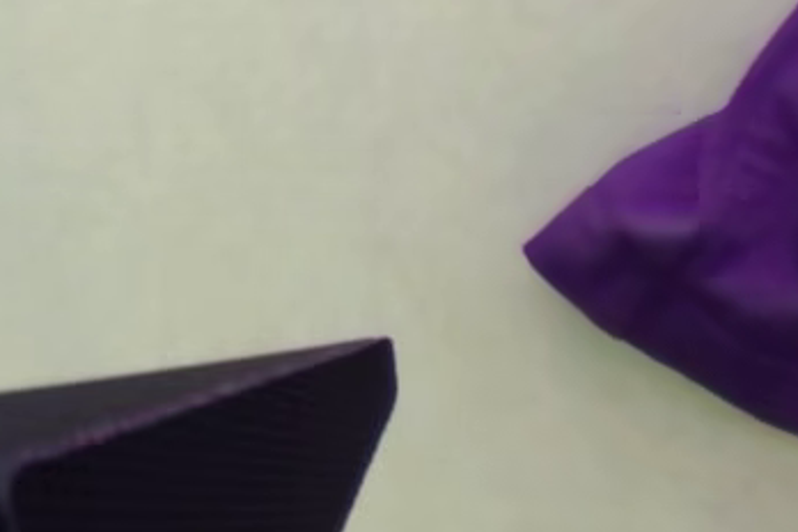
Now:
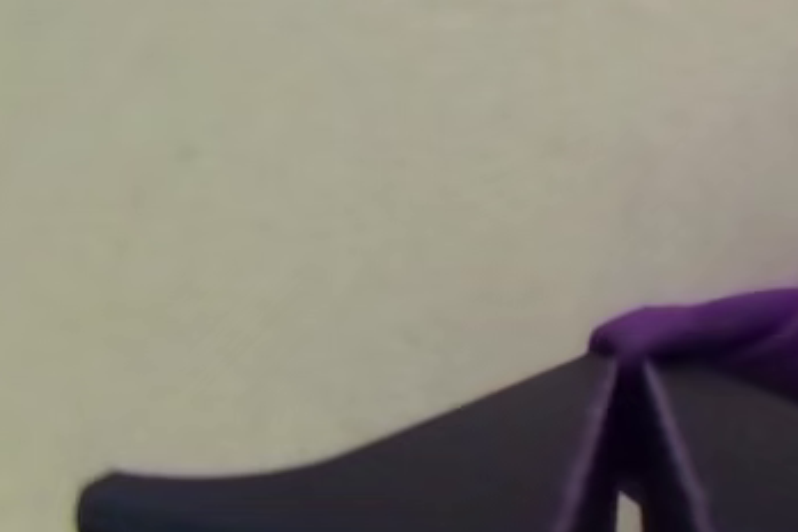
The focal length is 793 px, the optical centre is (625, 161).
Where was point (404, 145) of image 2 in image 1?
out of view
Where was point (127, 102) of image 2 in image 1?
out of view
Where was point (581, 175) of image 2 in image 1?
out of view
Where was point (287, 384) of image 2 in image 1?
[163, 86]
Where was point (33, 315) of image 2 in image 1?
out of view
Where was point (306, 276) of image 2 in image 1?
out of view
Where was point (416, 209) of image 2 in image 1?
out of view
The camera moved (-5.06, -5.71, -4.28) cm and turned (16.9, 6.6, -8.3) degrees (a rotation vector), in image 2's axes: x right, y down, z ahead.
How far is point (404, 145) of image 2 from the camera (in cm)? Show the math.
Match in image 1: out of view, so can't triangulate
Depth by eye ≈ 27.0 cm
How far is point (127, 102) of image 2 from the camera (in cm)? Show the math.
Match in image 1: out of view, so can't triangulate
Depth by eye ≈ 27.4 cm
